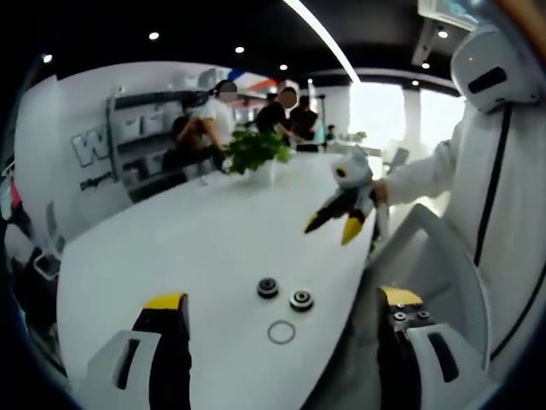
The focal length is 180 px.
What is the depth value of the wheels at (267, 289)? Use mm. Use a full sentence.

The wheels at (267, 289) appears at a camera distance of 317mm.

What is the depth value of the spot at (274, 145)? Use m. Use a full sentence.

Seen from the camera, the spot at (274, 145) lies at a depth of 0.86m.

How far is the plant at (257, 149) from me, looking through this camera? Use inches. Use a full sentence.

In camera coordinates, the plant at (257, 149) has a depth of 33in.

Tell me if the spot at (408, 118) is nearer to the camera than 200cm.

no

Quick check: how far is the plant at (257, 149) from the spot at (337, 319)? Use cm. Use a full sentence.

Going straight from the plant at (257, 149) to the spot at (337, 319) covers 79cm.

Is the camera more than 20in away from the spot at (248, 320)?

no

